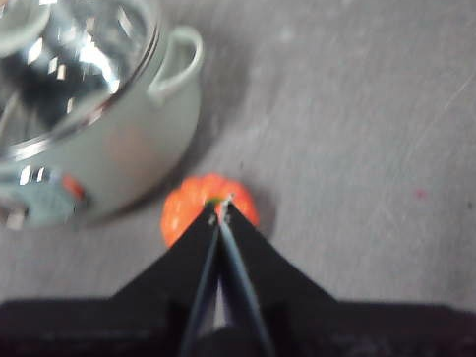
1. Would a move to the left bring the gripper in line with the orange pumpkin? (yes/no)
yes
2. With 47 centimetres more along my pointing direction, would I still be short of the orange pumpkin? (yes/no)
no
3. From the fingertips, how far forward (along the gripper axis) is the pot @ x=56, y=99, in centimeters?
37 centimetres
4. By how much, and which way, is the pot off to the side of the gripper, in centimeters?
left 18 centimetres
